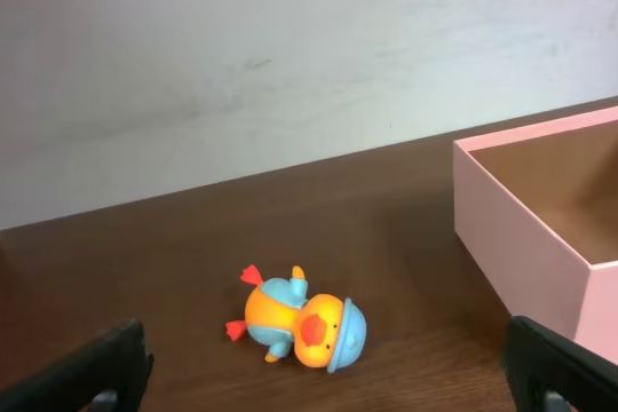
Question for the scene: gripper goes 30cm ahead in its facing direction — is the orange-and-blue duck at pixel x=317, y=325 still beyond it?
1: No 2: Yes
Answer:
1: No
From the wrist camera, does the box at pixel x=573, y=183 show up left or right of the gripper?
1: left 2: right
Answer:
2: right
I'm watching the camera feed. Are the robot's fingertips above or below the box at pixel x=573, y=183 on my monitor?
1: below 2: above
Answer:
1: below
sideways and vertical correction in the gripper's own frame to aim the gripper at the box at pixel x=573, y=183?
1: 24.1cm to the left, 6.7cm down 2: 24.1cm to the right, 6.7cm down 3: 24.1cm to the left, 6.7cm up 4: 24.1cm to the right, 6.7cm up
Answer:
2: 24.1cm to the right, 6.7cm down
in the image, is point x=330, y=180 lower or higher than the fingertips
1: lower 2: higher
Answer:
2: higher
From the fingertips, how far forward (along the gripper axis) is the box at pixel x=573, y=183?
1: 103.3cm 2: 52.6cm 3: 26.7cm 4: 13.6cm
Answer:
3: 26.7cm
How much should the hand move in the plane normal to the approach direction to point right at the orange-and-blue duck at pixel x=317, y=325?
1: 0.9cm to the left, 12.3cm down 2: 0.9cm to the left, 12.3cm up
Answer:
1: 0.9cm to the left, 12.3cm down
